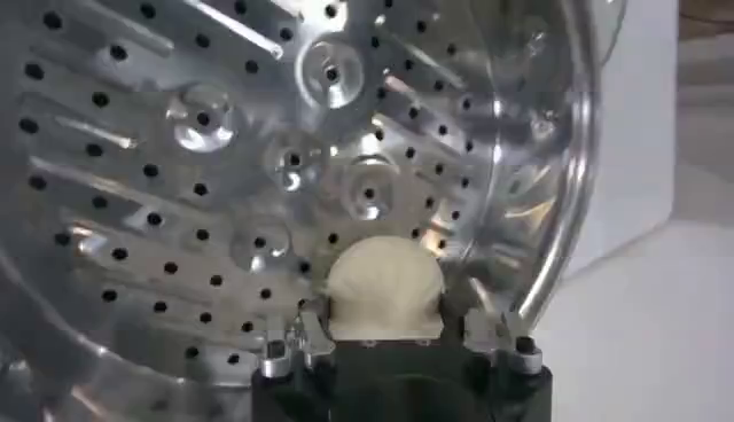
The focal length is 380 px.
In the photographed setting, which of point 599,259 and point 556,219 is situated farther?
point 599,259

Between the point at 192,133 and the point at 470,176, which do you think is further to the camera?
the point at 470,176

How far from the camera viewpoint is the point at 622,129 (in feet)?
1.671

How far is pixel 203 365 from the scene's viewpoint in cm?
21.8

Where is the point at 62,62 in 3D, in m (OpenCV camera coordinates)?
(-0.134, -0.067, 0.161)

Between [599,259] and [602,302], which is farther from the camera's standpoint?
[599,259]

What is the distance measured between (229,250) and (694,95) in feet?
4.138

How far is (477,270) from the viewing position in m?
0.250

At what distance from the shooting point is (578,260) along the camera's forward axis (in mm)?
540

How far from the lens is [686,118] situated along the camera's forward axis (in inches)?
35.49

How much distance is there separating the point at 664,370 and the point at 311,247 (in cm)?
39.8

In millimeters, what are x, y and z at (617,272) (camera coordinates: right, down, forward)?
(356, 80, 532)

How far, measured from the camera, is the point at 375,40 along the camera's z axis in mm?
211

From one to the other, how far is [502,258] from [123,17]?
0.235 m

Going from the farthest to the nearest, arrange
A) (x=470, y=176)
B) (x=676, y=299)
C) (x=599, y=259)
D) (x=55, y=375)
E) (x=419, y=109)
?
(x=599, y=259), (x=676, y=299), (x=470, y=176), (x=419, y=109), (x=55, y=375)

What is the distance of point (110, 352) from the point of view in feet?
0.643

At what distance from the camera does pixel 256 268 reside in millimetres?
218

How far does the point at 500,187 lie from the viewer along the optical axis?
0.250 meters

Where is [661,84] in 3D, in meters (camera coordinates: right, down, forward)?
(0.411, -0.186, 0.521)

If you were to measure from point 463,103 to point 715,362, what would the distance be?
1.270 ft

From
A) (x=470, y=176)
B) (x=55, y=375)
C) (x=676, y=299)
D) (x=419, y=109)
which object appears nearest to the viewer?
(x=55, y=375)

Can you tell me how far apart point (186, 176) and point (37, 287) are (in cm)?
8.6

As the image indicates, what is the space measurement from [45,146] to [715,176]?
0.939 metres
